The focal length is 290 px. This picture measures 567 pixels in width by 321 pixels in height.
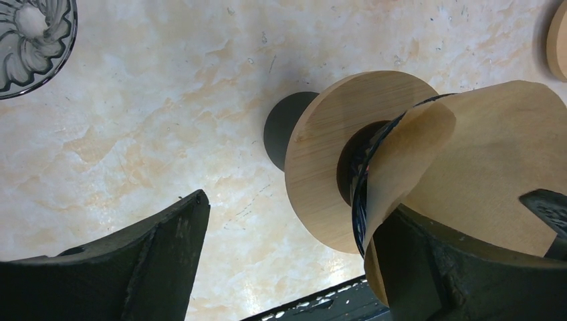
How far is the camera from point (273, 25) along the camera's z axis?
0.918ft

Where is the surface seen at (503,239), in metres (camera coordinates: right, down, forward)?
(0.095, 0.035, 0.126)

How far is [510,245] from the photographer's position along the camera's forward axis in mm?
127

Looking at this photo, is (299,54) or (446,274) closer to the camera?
(446,274)

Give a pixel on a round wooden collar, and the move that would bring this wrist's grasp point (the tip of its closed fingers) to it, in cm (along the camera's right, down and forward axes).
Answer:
[321,154], offset (1.9, -2.3, 2.0)

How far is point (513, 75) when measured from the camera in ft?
1.25

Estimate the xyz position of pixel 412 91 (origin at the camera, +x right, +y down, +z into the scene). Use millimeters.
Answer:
(76, -42, 175)

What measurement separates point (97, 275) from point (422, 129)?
10.3cm

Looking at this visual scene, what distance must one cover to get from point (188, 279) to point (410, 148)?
0.10 metres

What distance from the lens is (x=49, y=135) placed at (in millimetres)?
249

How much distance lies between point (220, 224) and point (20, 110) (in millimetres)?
201

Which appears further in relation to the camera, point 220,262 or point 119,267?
point 220,262

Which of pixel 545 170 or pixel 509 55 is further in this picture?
pixel 509 55

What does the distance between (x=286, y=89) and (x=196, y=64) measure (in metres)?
0.09

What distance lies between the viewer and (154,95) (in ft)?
0.87

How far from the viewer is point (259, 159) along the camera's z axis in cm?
30.9

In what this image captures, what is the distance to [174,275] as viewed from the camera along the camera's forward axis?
0.10 metres

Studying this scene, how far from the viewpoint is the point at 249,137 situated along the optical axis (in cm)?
30.0
